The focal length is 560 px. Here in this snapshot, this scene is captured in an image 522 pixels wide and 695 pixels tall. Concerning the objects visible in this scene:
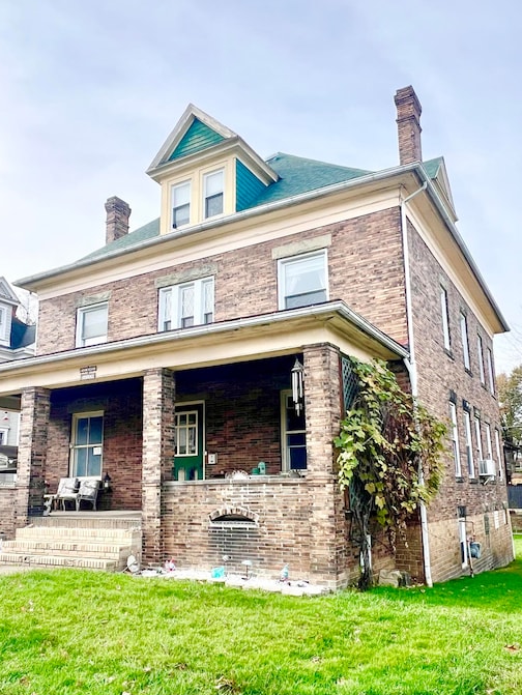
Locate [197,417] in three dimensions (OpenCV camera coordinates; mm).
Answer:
(-1457, 1608, 12545)

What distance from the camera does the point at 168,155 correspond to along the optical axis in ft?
46.7

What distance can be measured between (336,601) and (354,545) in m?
1.54

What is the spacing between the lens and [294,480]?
8069mm

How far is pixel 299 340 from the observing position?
8.34 metres

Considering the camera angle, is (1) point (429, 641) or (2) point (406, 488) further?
(2) point (406, 488)

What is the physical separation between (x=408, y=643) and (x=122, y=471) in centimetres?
925

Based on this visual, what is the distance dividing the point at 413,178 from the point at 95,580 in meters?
8.72

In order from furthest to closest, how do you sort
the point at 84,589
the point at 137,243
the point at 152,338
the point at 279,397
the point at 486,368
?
1. the point at 486,368
2. the point at 137,243
3. the point at 279,397
4. the point at 152,338
5. the point at 84,589

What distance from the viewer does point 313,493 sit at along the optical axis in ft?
25.2

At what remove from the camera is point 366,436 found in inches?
321

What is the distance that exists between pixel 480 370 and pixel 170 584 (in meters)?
13.3

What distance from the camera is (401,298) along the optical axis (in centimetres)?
1041

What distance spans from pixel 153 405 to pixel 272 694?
6265 mm

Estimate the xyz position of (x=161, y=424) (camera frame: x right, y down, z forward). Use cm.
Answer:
(-171, 131, 938)

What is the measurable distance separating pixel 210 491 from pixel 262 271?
519 cm

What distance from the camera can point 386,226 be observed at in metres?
10.8

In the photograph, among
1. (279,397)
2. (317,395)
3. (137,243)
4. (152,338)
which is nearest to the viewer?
(317,395)

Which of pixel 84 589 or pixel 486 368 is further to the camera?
pixel 486 368

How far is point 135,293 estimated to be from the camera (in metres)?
13.9

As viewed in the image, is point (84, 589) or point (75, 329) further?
point (75, 329)

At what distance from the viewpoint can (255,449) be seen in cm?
1145

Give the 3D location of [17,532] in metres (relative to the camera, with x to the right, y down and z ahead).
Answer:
(-4.59, 3.49, 10.12)
